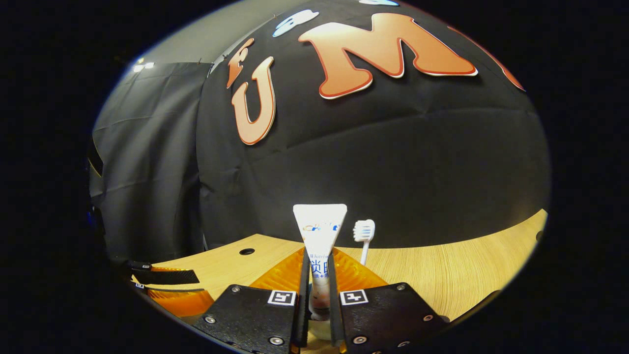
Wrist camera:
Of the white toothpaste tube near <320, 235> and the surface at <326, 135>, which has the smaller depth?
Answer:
It looks like the white toothpaste tube near <320, 235> is nearer.
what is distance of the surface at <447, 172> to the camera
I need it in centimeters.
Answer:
It's about 18.9 centimeters away.
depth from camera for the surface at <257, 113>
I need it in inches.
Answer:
It's 16.4 inches away.
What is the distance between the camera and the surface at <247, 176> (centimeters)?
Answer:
Close to 52.0 centimeters.
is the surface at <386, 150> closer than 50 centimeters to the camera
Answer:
yep
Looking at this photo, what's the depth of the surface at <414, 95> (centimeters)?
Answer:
Roughly 18.4 centimeters.
